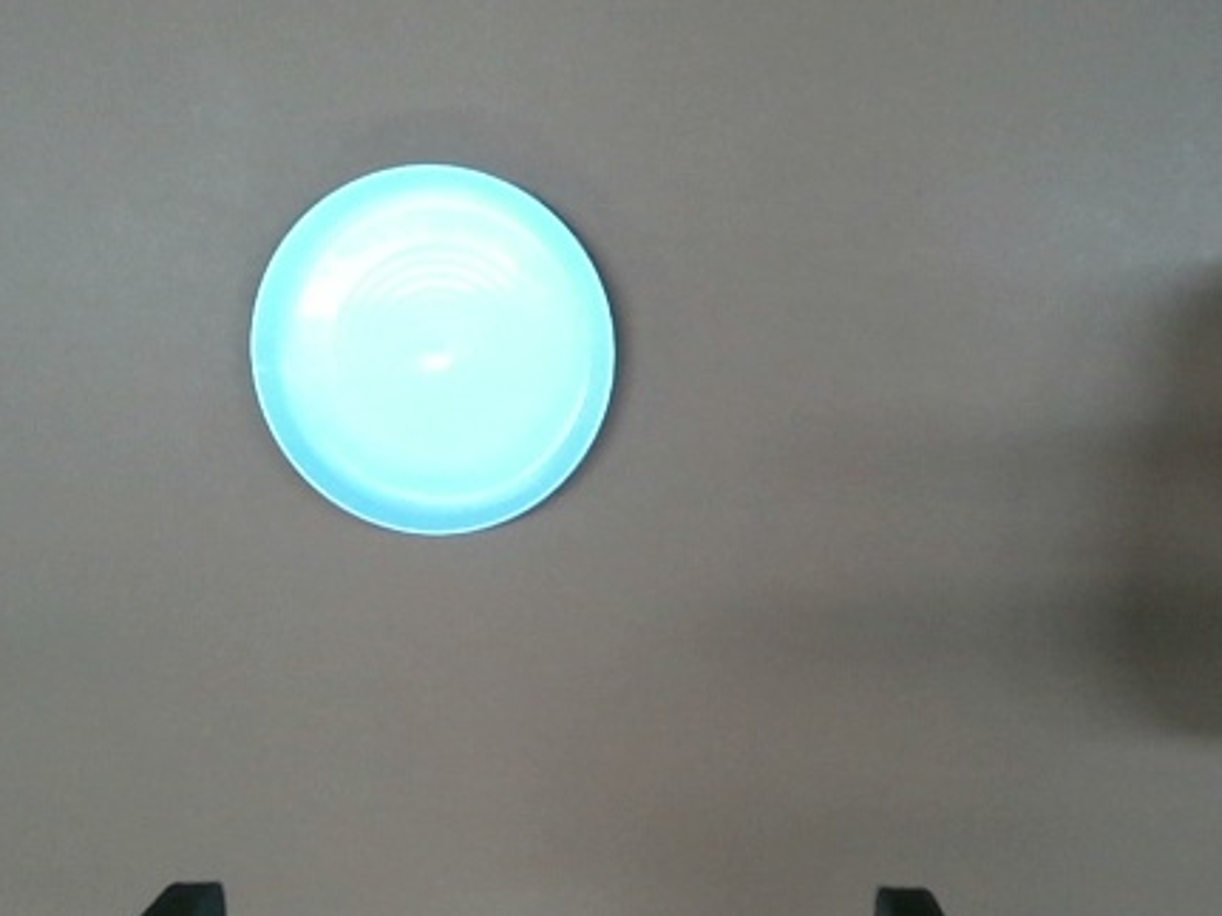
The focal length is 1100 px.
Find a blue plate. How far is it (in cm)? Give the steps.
Pixel: (429, 324)
Opposite edges: (433, 165), (433, 534)
Apparent size = 534 - 165 = 369 px
Real size ≈ 18.6 cm
Depth = focal length × real size / apparent size = 1100 × 18.6 / 369 = 55.4 cm
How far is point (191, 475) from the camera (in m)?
0.59
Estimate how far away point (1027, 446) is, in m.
0.58
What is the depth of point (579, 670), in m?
0.60
